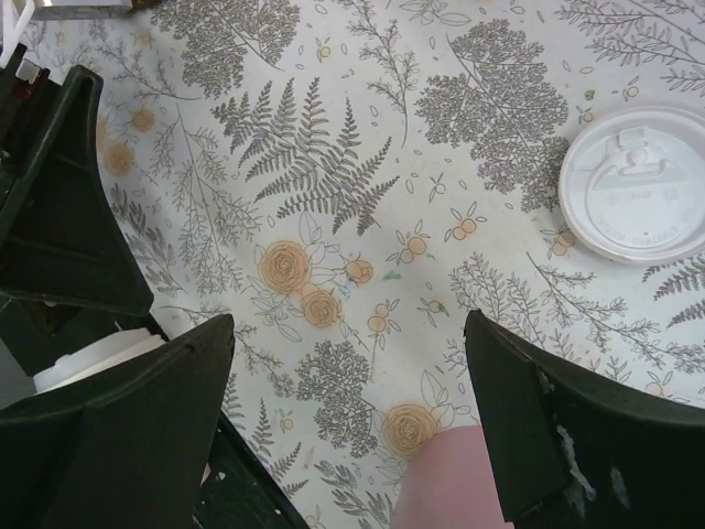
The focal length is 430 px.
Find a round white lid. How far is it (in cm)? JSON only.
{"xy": [632, 173], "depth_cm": 25.3}
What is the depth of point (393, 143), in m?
0.300
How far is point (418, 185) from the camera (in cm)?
29.6
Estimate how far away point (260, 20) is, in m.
0.326
